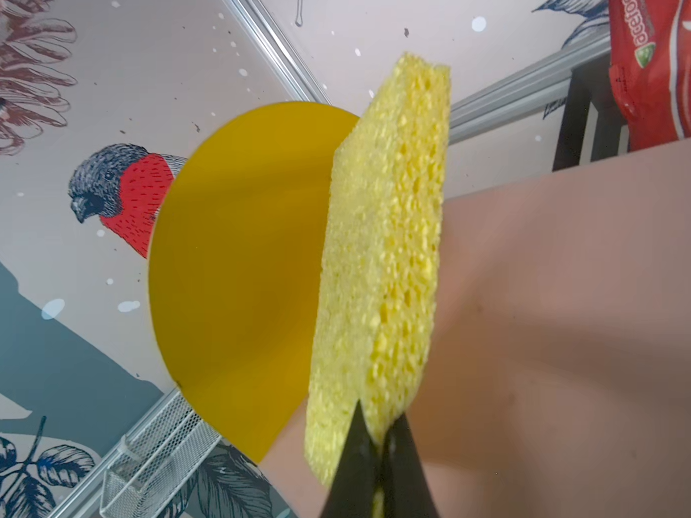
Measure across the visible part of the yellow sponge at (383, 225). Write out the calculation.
Real size ~ 8.7 cm
Edge pixels: (364, 416), (401, 58)
Size in the image = sqrt((401 - 364)**2 + (416 - 58)**2) = 360 px
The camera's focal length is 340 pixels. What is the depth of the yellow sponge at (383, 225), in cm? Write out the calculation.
Distance from the camera = focal length * real size / size in the image = 340 * 8.7 / 360 = 8.2 cm
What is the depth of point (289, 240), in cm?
19.9
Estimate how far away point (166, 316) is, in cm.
16.1
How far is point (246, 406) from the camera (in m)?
0.177
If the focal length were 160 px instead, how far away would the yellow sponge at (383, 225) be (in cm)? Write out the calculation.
Distance from the camera = focal length * real size / size in the image = 160 * 8.7 / 360 = 3.9 cm
